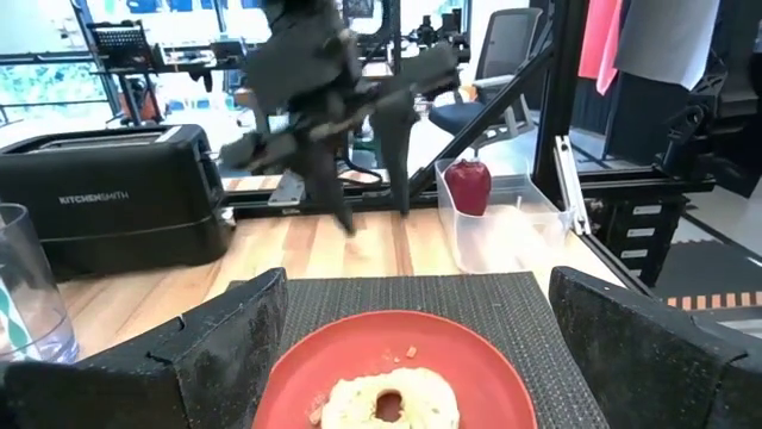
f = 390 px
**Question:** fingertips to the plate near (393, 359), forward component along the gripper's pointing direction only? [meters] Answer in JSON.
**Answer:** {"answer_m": 0.179}

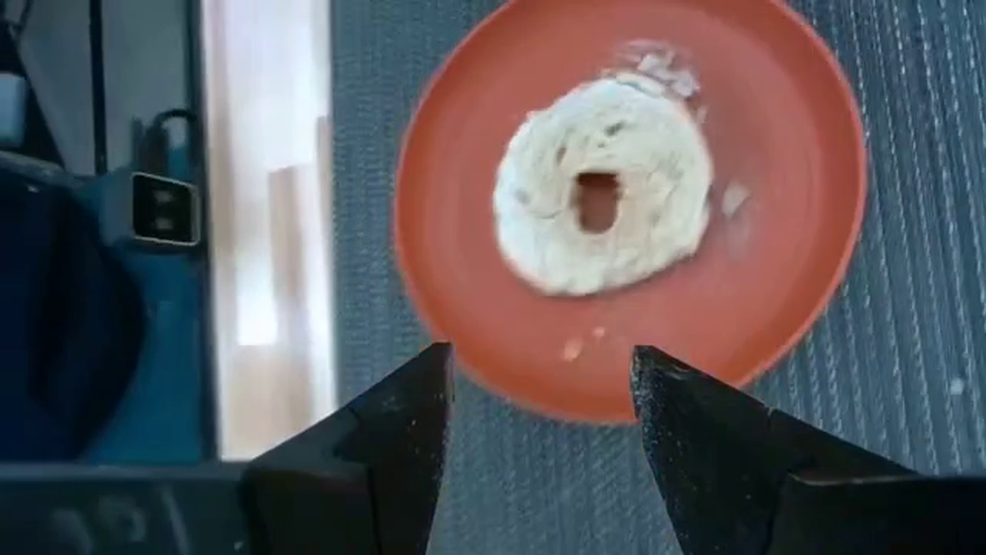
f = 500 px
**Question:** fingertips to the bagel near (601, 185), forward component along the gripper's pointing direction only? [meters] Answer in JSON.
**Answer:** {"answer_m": 0.129}

